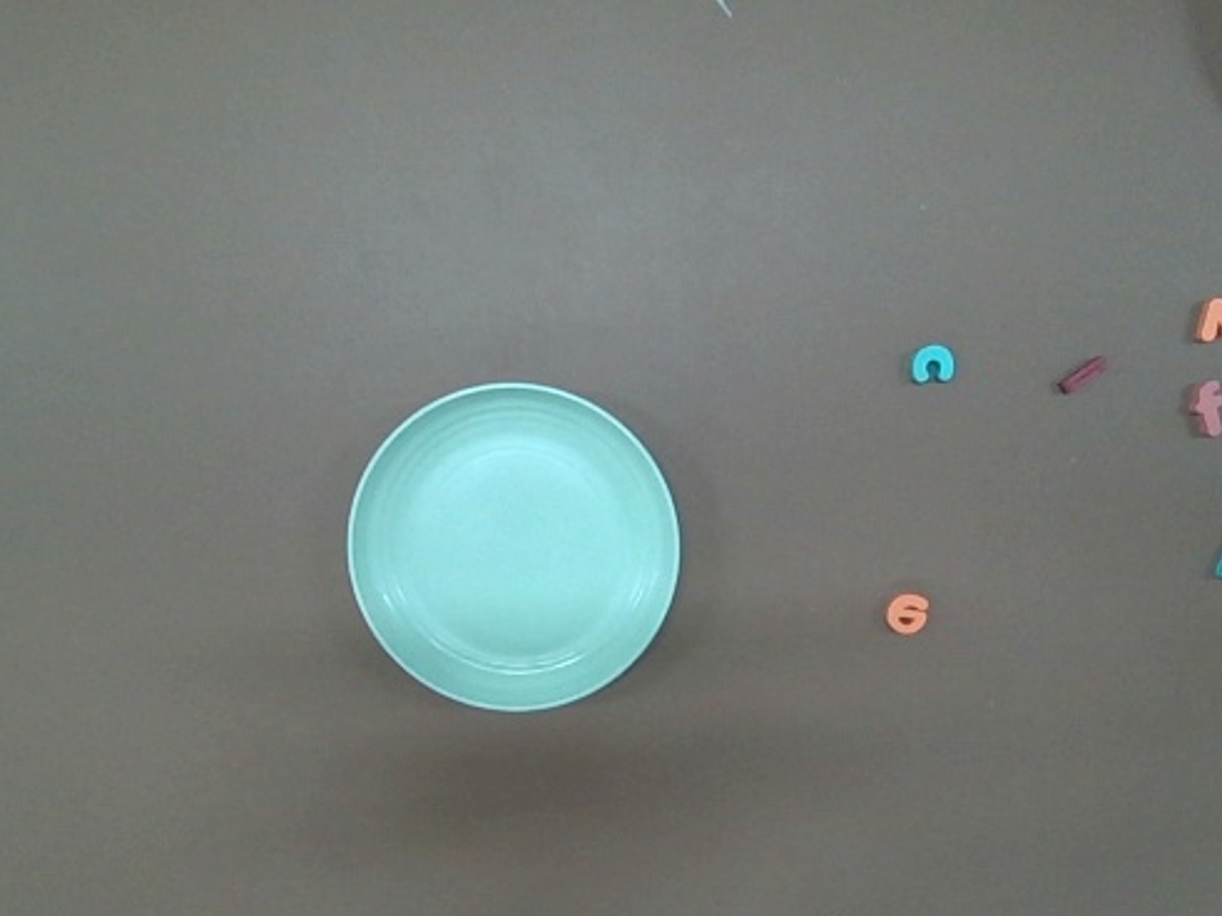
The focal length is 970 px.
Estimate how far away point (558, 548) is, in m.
0.59
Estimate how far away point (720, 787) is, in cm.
63.1
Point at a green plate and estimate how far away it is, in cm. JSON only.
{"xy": [511, 518], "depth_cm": 58.9}
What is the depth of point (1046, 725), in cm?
62.5
